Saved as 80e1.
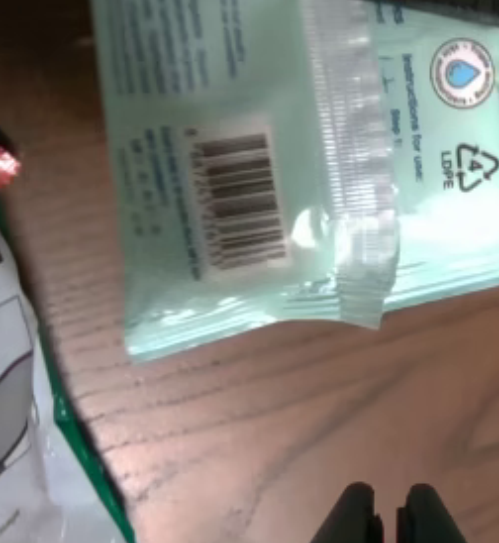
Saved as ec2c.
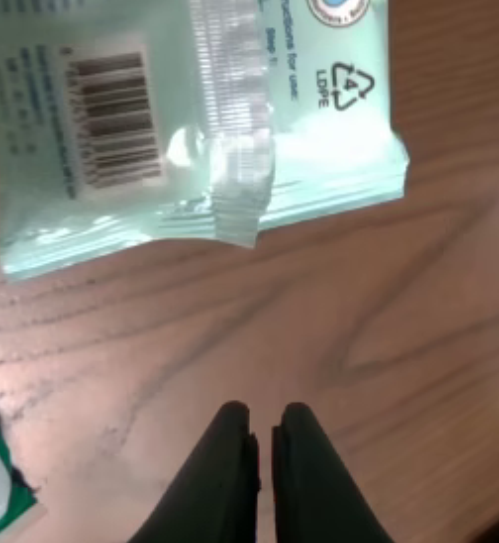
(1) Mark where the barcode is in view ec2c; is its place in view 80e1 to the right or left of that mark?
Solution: Right.
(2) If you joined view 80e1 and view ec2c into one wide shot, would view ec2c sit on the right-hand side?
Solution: Yes.
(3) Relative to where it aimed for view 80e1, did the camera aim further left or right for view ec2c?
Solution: Right.
